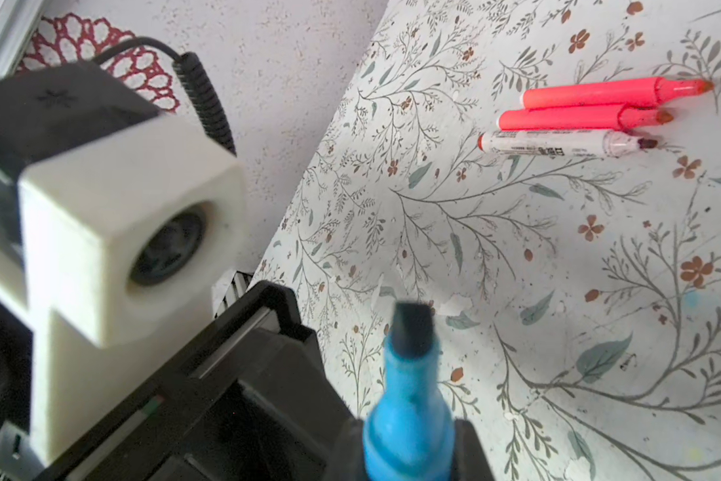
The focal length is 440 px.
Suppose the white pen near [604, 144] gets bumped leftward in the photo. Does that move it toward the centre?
Yes
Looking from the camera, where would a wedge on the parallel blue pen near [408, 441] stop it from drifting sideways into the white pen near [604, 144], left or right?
Right
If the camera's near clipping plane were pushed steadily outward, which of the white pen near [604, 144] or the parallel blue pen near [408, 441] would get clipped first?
The parallel blue pen
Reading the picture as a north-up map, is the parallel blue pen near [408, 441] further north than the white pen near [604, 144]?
No
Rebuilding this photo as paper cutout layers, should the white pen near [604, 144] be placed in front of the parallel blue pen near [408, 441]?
No
